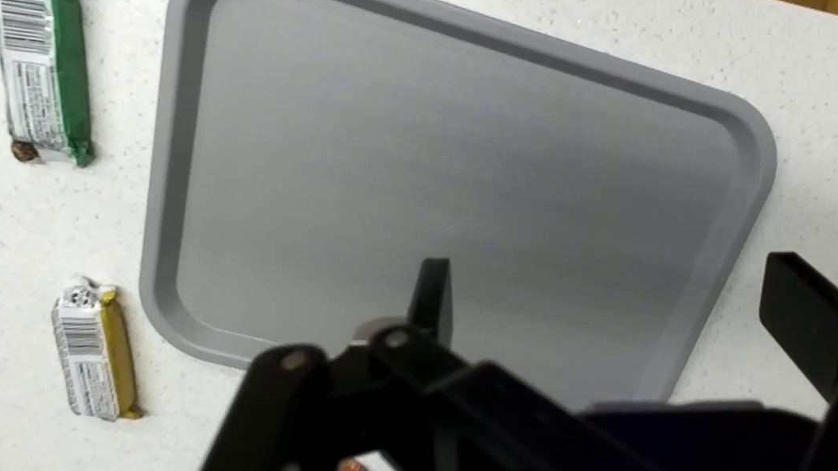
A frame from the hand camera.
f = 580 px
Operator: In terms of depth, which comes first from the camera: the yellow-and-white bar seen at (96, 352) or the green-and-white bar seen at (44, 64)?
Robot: green-and-white bar
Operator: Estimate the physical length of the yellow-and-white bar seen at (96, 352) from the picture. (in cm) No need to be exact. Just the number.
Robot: 11
